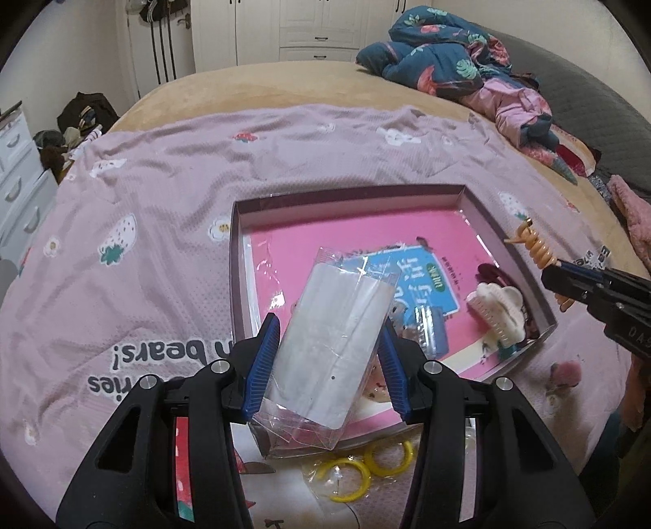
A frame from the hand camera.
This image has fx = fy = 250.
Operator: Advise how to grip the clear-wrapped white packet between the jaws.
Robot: Close the jaws gently on its sides so the soft packet isn't crushed and the thin plastic doesn't tear.
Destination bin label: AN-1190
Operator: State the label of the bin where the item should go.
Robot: AN-1190
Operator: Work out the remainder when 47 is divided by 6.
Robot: 5
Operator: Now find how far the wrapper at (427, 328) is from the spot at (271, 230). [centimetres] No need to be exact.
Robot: 18 centimetres
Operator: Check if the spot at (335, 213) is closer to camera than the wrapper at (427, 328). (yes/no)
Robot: No
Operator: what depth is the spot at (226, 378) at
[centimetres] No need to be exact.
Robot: 7 centimetres
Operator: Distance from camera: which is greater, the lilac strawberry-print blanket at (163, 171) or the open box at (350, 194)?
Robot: The lilac strawberry-print blanket
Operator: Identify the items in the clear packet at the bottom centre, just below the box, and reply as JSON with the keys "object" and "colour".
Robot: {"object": "rings", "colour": "yellow"}
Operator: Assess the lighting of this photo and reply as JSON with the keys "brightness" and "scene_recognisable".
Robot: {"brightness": "adequate indoor light", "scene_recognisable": true}
